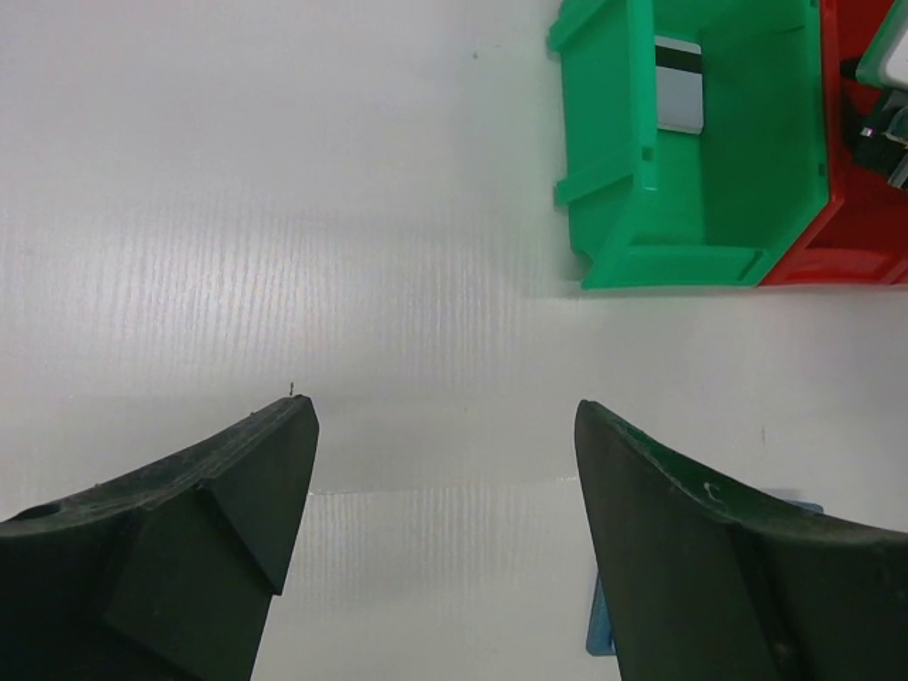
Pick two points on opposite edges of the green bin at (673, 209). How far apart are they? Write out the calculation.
Real span ≈ 13.2 cm
Edges: (566, 144), (824, 141)
Apparent span = √((824 - 566)² + (144 - 141)²) = 258 px
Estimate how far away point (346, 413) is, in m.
0.276
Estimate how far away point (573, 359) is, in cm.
32.1
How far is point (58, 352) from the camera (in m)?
0.235
